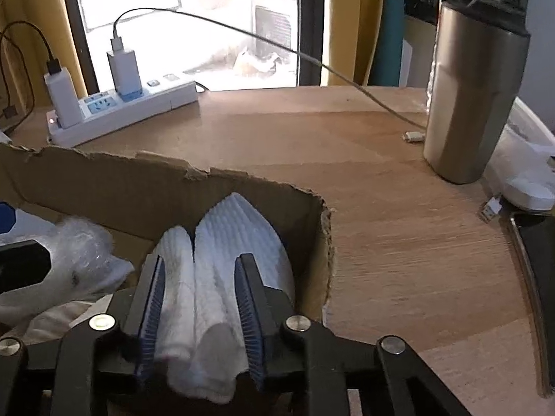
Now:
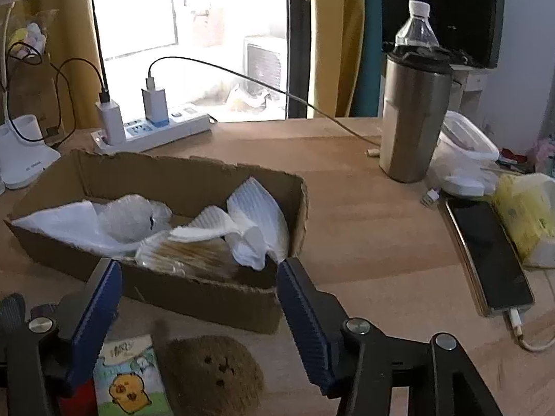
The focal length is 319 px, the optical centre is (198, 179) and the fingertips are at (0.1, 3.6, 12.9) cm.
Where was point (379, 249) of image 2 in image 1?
[428, 298]
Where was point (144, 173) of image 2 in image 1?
[79, 177]
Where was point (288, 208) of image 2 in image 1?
[295, 242]
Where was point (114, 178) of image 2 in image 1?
[49, 180]
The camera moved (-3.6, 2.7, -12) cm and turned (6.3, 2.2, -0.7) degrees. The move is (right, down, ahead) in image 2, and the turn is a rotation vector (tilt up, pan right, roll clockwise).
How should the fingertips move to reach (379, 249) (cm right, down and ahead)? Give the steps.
Match in image 1: (428, 298)
Lens distortion: too large to triangulate
Estimated depth: about 27.3 cm
Right of the camera: about 17.9 cm
Down from the camera: about 6.9 cm
Offset = (right, down, depth) - fingertips = (17.9, 6.9, 27.3) - (0.1, 3.6, 12.9) = (17.8, 3.3, 14.4) cm
Is that point where the fingertips would close? no
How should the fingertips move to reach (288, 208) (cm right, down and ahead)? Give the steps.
Match in image 1: (295, 242)
Lens distortion: small
Corrected for the turn = (295, 242) rotated by (-6.3, -2.2, 0.7) degrees = (283, 280)
Parallax in y = 280 - 208 = 72 px
Pixels from centre = 280 - 179 = 101 px
Depth = (focal length * move down - pixels from centre * move ahead) / parallax = (319 * 2.7 - 101 * (-12)) / 72 = (861.3 - (-1212)) / 72 = 2073.3 / 72 = 28.8 cm
Right of the camera: about 8.4 cm
Down from the camera: about 2.7 cm
Offset = (right, down, depth) - fingertips = (8.4, 2.7, 28.8) - (0.1, 3.6, 12.9) = (8.3, -0.9, 15.9) cm
Is that point where the fingertips would close? no
